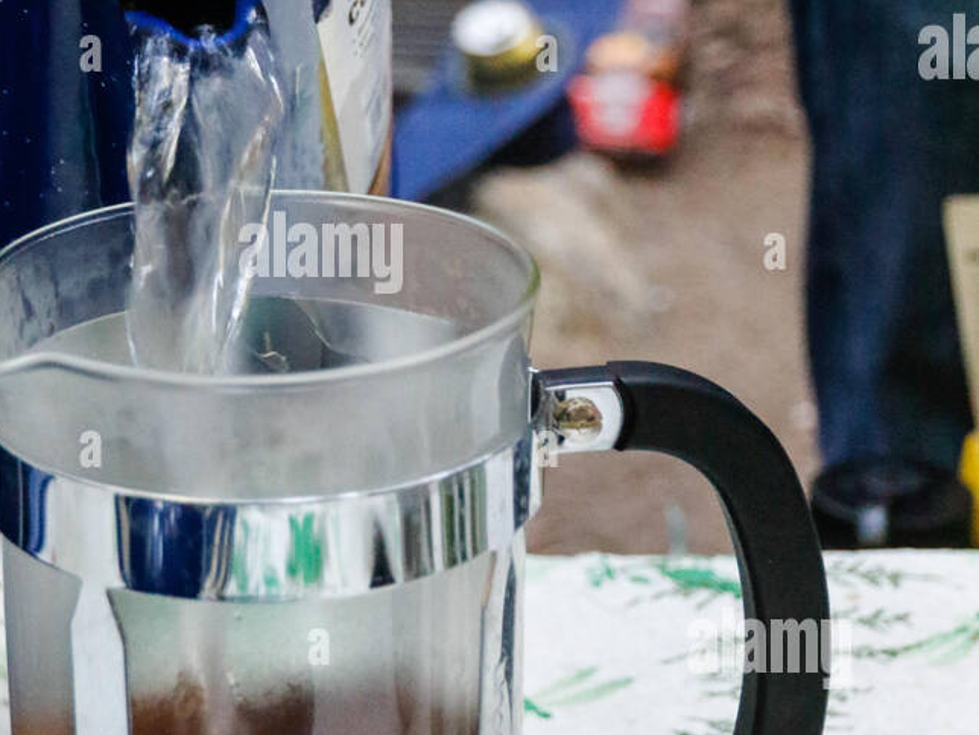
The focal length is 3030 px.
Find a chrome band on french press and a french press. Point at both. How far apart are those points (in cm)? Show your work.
Chrome band on french press: at (263, 530), depth ≈ 56.0 cm
French press: at (324, 702), depth ≈ 57.9 cm
Difference across the image ≈ 3.6 cm
Depth difference = 57.9 − 56.0 = 1.9 cm
Distance = √(difference across the image² + depth difference²) = √(3.6² + 1.9²) = 4.1 cm
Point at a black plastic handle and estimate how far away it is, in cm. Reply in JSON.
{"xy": [768, 674], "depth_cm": 62.6}
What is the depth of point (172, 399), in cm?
56.2
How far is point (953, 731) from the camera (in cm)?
79.5
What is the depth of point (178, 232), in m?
0.621
